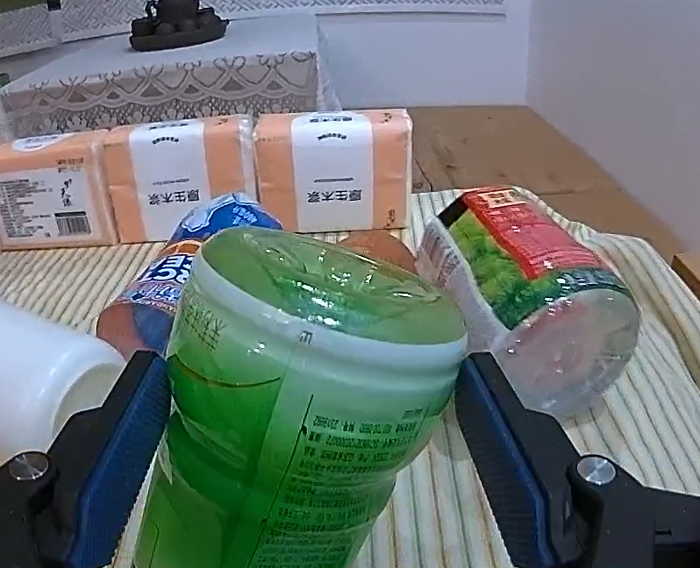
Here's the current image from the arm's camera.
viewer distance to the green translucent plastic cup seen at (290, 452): 9.6 centimetres
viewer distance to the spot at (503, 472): 8.7 centimetres
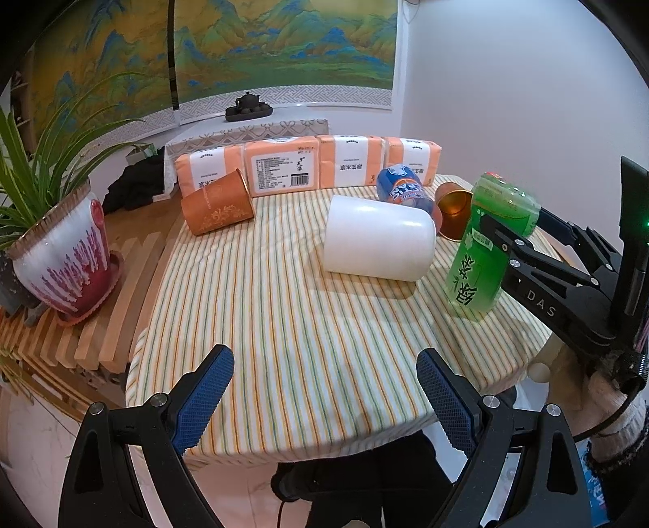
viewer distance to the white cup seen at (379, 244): 20.7 centimetres
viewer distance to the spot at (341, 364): 18.2 centimetres
